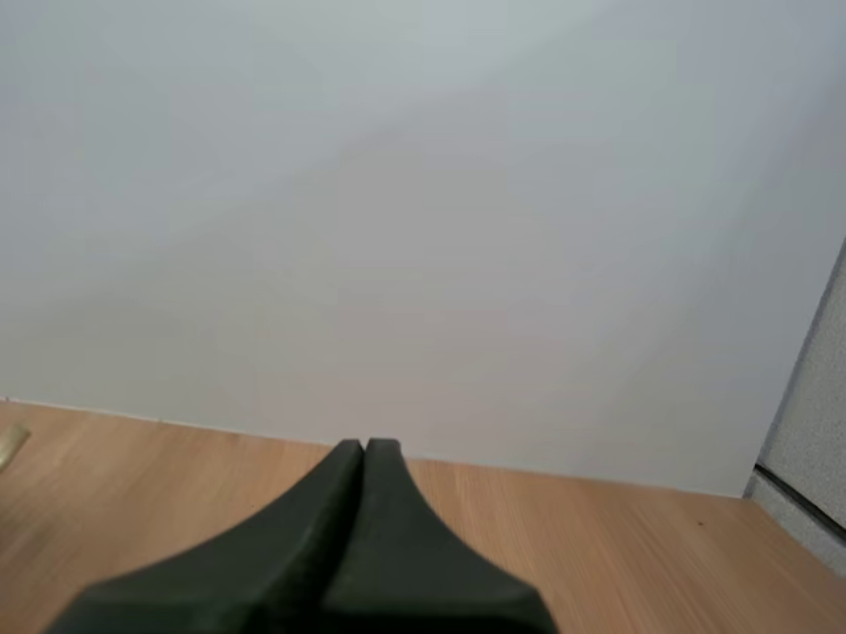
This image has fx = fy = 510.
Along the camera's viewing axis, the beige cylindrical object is 11 inches out.
